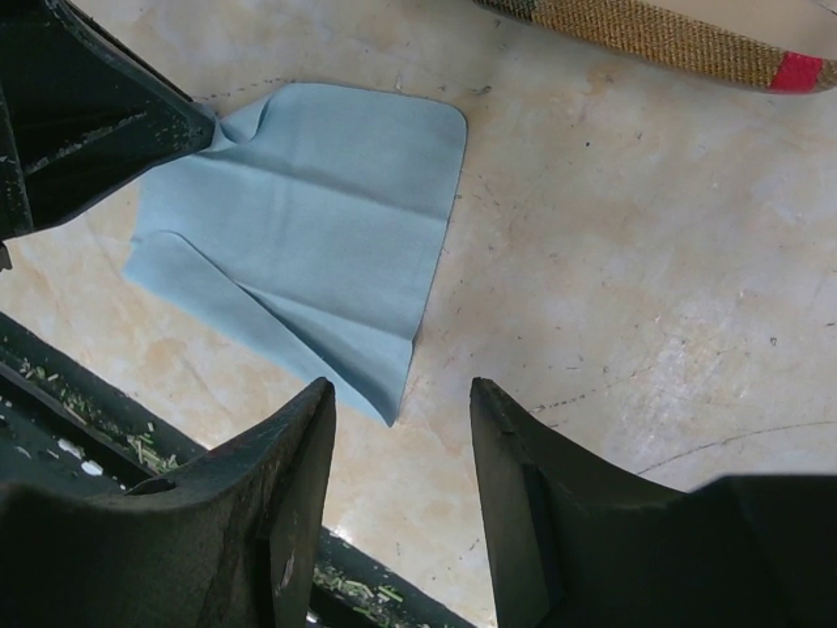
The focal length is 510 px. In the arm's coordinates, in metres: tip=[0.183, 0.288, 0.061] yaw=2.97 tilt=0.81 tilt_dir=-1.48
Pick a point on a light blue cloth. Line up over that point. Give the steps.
Light blue cloth: at (294, 234)
Where the gripper would land: (442, 358)
Offset right in the picture ≈ -0.061 m
Offset up in the picture ≈ 0.047 m
Picture right, in the arm's axes = (cos(yaw), sin(yaw)) = (cos(2.97), sin(2.97)) = (-0.985, 0.171)
Picture up, in the arm's axes = (-sin(yaw), cos(yaw)) = (-0.171, -0.985)
Move = offset right · picture right + offset up · picture up = -0.061 · (-0.985, 0.171) + 0.047 · (-0.171, -0.985) = (0.052, -0.057) m
New position = tip + move = (0.183, 0.288) + (0.052, -0.057) = (0.235, 0.231) m
Distance to move = √(0.052² + (-0.057)²) = 0.077 m
Lined up to begin with (within 0.02 m)? 0.077 ≥ 0.02, so no
